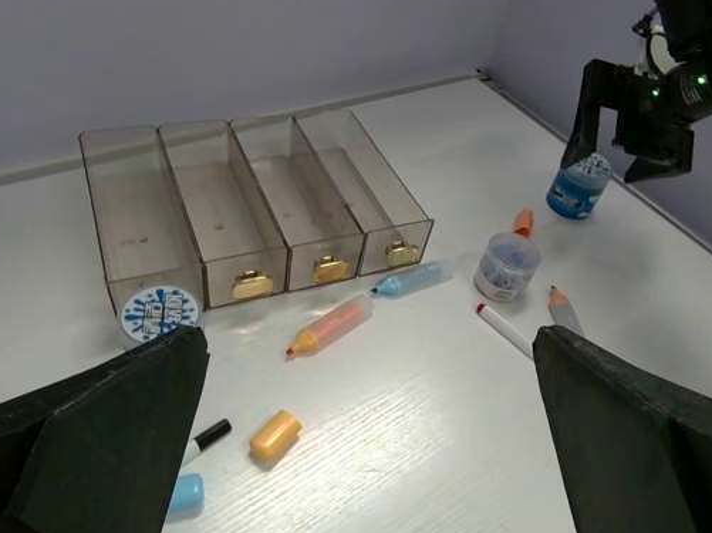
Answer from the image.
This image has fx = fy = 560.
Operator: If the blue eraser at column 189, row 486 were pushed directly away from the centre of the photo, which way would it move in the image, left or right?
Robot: left
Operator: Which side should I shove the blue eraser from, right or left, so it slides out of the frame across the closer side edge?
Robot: right
